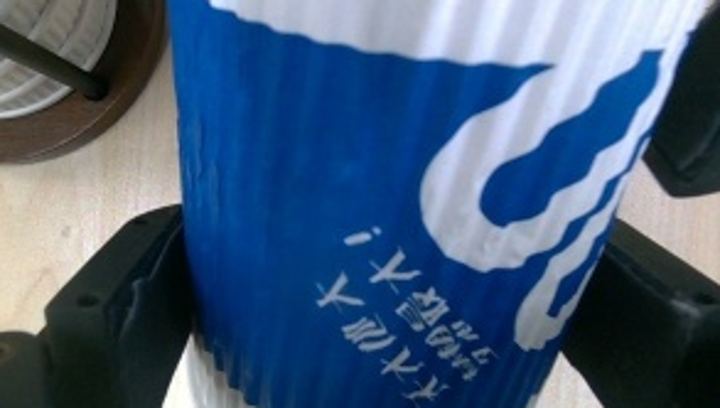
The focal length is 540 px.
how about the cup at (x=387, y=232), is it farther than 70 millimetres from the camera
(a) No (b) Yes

a

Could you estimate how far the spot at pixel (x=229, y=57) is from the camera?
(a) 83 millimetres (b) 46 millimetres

b

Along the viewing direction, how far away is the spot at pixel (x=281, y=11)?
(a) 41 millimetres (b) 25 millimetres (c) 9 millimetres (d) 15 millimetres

a

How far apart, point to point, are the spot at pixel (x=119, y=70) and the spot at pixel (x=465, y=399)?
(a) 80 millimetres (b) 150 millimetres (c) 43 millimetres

b

